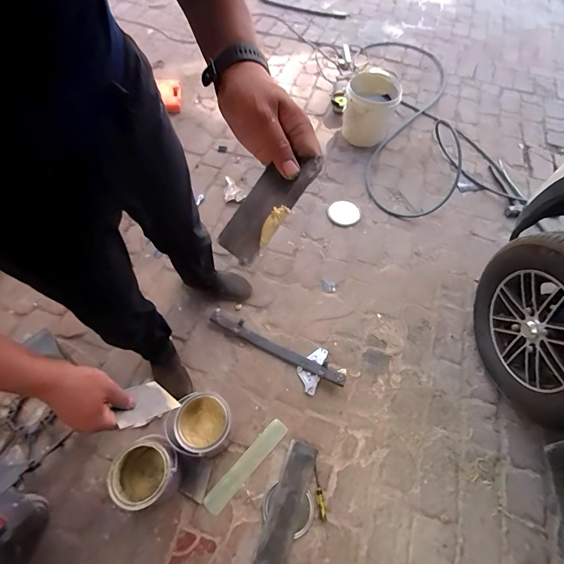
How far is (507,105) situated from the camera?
2.028 m

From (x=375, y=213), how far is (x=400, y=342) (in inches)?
24.99

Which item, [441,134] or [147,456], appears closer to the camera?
[147,456]

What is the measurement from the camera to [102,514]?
3.069 ft

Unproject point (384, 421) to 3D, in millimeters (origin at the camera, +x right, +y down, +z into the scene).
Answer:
(341, 463, 1103)

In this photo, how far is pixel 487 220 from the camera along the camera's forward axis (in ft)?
5.050

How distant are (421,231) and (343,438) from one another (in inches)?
38.12

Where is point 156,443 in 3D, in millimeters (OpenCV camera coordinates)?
(-346, 444, 915)

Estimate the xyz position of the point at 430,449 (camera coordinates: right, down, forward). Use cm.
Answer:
(47.4, 53.2, 105.9)

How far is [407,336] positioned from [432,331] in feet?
0.336

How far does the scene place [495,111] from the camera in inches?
80.72

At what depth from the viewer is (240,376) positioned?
115.2 centimetres

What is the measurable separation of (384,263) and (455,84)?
147.9 centimetres

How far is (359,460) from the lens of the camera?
103.0 cm

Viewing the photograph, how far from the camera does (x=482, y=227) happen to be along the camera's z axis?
152.6 cm

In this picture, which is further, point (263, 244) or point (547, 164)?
point (547, 164)

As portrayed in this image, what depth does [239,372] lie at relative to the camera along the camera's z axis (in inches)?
45.66

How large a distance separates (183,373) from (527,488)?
3.682 ft

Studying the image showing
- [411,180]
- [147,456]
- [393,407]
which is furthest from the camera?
[411,180]

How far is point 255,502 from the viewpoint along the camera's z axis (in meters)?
0.965

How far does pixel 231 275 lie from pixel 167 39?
1872 mm

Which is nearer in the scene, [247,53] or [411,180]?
[247,53]

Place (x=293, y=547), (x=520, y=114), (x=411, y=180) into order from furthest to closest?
(x=520, y=114) > (x=411, y=180) > (x=293, y=547)
